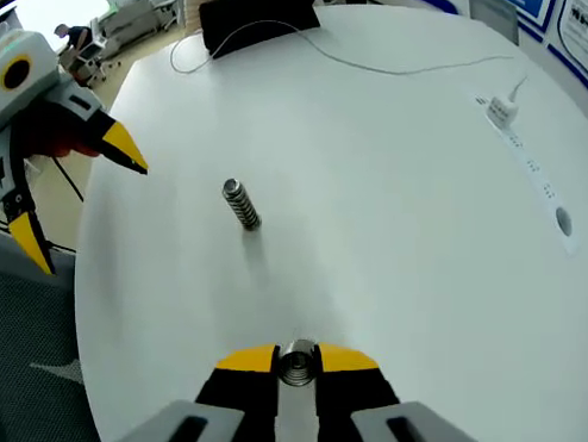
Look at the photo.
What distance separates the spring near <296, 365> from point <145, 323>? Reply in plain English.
The actual distance between the spring near <296, 365> and point <145, 323> is close to 158 mm.
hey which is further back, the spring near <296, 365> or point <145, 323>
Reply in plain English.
Seen from the camera, of the spring near <296, 365> and point <145, 323> the further one is point <145, 323>.
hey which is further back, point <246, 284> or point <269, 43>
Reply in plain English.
Looking at point <246, 284> and point <269, 43>, the one further back is point <269, 43>.
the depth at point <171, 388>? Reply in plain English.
Looking through the camera, point <171, 388> is about 153 mm away.
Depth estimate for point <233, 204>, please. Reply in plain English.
Judging by eye, point <233, 204> is 172 mm from the camera.
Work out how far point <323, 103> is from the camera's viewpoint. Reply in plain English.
In this image, the depth of point <323, 103> is roughly 276 mm.
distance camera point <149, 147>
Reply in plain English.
In this image, the depth of point <149, 147> is roughly 278 mm.
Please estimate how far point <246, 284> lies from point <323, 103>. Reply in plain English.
In the real scene, point <246, 284> and point <323, 103> are separated by 221 mm, point to point.
